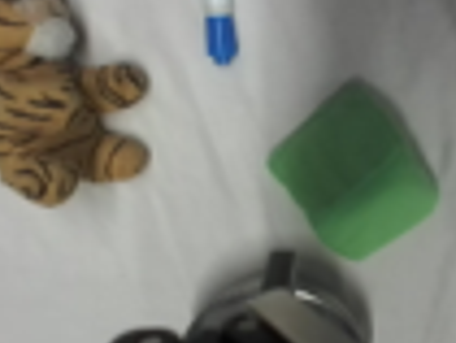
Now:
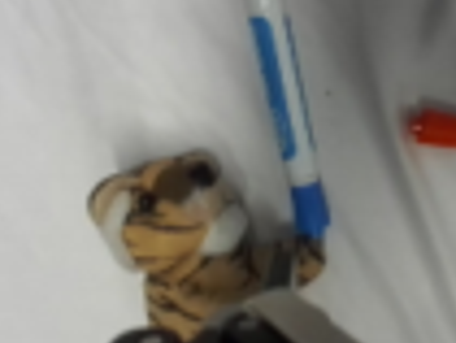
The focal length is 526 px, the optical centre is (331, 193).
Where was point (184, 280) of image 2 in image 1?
[11, 71]
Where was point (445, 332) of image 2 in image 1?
[251, 174]
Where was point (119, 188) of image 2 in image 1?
out of view
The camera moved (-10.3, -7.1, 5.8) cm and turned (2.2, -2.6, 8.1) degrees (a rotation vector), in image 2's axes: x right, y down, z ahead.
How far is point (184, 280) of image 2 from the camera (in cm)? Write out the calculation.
In image 1: (11, 71)
Lens distortion: small
Without the rotation = (11, 71) rotated by (-2.2, 2.6, -8.1) degrees = (33, 138)
Parallax in x = 33 - 184 = -151 px
Pixels from centre = 33 - 331 = -298 px
Depth = (focal length · move right - pixels from centre · move ahead) / parallax = (526 · (-10.3) - (-298) · 5.8) / (-151) = (-5417.8 - (-1728.4)) / (-151) = -3689.4 / (-151) = 24.4 cm
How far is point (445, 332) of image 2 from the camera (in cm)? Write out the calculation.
In image 1: (251, 174)
Lens distortion: small
Without the rotation = (251, 174) rotated by (-2.2, 2.6, -8.1) degrees = (275, 204)
Parallax in x = 275 - 445 = -170 px
Pixels from centre = 275 - 331 = -56 px
Depth = (focal length · move right - pixels from centre · move ahead) / parallax = (526 · (-10.3) - (-56) · 5.8) / (-170) = (-5417.8 - (-324.8)) / (-170) = -5093 / (-170) = 30.0 cm
